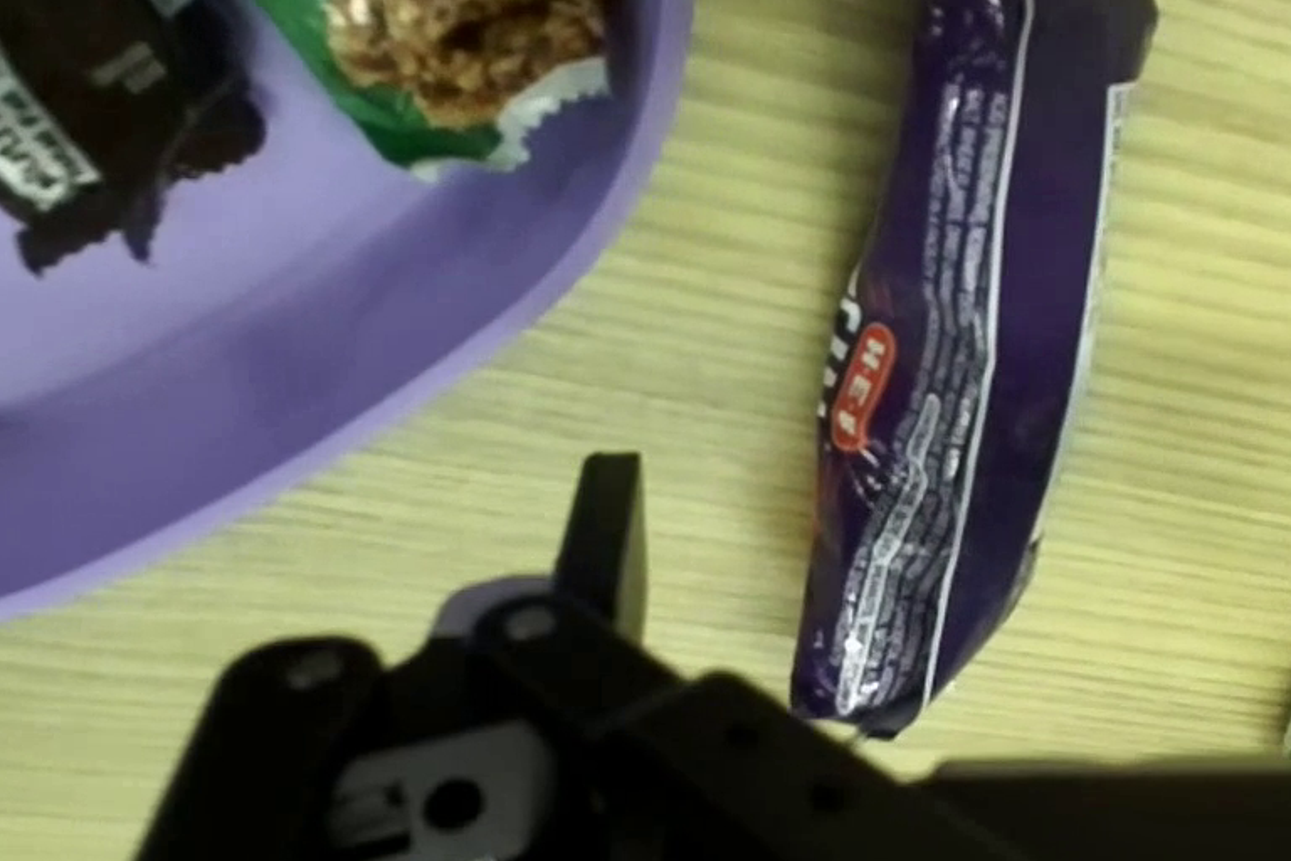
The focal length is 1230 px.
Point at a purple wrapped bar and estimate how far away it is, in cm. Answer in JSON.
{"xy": [969, 320], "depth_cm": 16.4}
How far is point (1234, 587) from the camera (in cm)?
23.4
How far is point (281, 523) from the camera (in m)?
0.206
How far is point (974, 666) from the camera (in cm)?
23.7
